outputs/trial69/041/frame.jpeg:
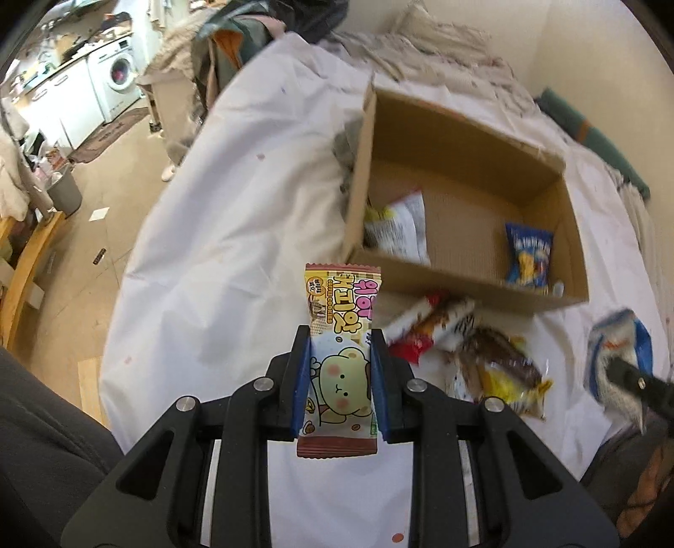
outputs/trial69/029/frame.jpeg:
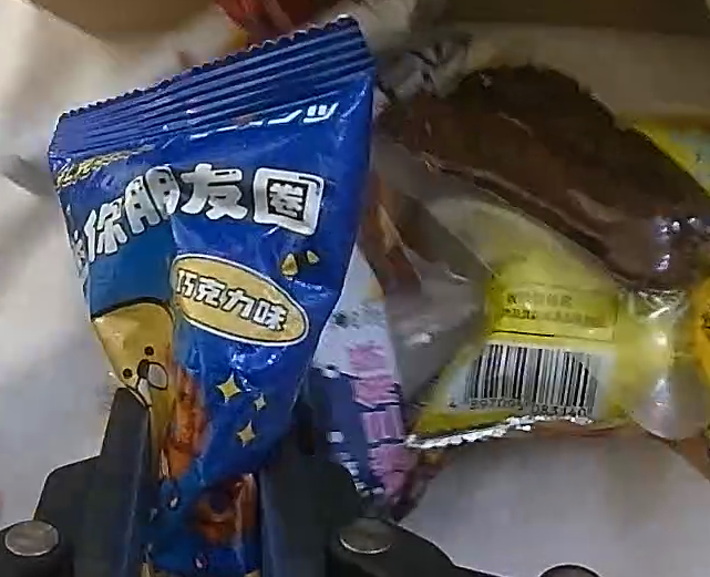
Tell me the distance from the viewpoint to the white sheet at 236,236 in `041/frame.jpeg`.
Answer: 26.6 cm
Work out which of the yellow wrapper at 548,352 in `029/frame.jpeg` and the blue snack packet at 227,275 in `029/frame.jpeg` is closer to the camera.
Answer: the blue snack packet
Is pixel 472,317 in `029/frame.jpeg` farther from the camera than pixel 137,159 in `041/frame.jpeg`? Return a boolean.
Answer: false
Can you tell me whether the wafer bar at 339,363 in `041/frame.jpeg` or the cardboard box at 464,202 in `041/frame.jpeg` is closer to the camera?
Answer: the wafer bar
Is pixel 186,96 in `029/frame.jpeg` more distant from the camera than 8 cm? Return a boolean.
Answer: true
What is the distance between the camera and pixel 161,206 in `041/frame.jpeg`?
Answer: 25.4 cm
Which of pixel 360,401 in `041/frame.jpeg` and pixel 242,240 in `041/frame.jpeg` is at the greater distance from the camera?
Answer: pixel 242,240 in `041/frame.jpeg`
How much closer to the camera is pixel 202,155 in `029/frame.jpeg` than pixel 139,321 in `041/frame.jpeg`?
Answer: 10.0 cm
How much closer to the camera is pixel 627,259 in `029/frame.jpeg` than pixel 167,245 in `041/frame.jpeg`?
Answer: 11.4 cm
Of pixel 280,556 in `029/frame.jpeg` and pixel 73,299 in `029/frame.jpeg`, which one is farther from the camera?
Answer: pixel 73,299 in `029/frame.jpeg`
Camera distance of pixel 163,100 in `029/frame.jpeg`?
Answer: 10.7 cm
